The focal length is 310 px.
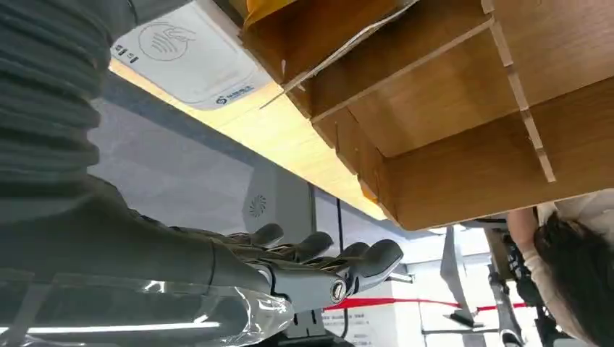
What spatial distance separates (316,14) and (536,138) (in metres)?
0.13

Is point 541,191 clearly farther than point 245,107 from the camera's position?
No

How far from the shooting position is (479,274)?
4853mm

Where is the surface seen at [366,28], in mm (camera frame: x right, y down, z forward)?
(27, -68, 143)

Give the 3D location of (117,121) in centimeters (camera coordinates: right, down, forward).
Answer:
(-92.1, -26.5, 150.5)

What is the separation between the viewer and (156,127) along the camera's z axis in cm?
157.0

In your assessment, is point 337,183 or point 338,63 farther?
point 337,183

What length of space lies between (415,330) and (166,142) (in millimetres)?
5034

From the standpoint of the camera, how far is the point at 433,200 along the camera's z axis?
219 mm

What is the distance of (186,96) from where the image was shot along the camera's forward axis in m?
0.25

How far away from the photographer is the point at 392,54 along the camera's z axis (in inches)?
6.16

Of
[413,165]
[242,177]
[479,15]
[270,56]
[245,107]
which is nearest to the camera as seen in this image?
[479,15]

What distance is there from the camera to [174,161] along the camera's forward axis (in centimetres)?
188.3

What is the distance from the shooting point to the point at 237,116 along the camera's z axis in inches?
12.73

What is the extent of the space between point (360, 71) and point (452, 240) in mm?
3514

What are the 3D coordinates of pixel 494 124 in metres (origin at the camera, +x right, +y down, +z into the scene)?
(0.127, -0.035, 0.211)

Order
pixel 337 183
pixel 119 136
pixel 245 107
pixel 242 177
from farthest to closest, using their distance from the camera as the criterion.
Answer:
pixel 242 177, pixel 119 136, pixel 337 183, pixel 245 107

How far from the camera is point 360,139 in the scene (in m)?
0.23

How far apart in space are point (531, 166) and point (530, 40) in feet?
0.24

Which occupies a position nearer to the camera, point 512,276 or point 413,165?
point 413,165

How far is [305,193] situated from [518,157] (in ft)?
3.76

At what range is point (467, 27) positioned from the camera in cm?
13.2

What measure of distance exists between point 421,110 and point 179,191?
2293 millimetres
